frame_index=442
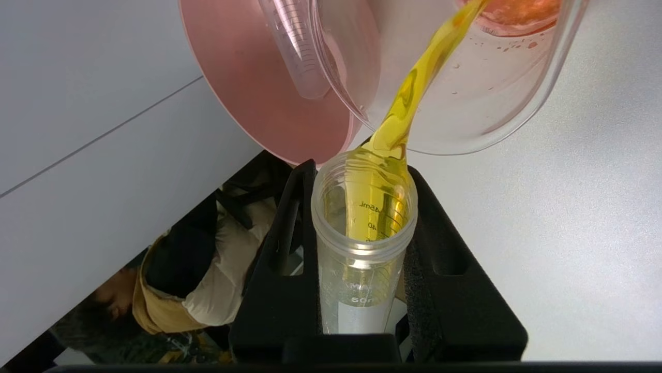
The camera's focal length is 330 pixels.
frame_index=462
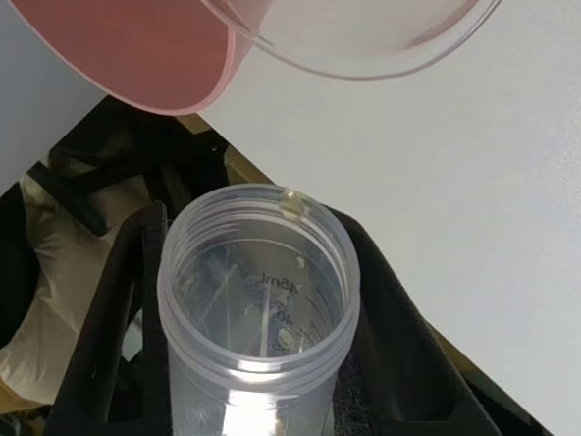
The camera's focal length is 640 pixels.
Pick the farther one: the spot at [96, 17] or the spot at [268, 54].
spot at [268, 54]
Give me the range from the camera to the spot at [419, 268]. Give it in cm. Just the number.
38.2
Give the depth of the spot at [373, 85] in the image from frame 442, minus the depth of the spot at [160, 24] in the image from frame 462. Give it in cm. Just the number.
-7.3
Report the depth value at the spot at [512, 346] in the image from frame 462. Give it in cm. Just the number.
38.1
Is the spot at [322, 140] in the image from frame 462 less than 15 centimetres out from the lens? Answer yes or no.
No.
